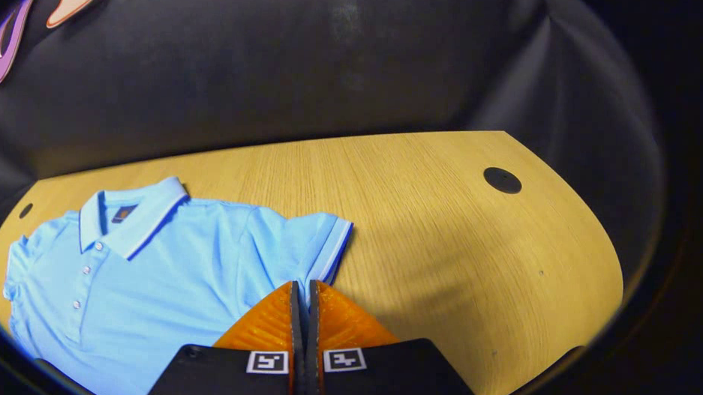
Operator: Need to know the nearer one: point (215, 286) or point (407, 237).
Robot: Point (215, 286)
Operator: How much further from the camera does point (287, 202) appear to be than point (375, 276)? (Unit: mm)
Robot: ~53 millimetres
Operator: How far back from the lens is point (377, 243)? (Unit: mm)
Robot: ~181 millimetres
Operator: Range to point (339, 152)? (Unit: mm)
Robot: ~279 millimetres
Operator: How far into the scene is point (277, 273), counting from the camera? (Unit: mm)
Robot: ~152 millimetres
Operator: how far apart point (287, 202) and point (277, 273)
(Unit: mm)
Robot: ~82 millimetres
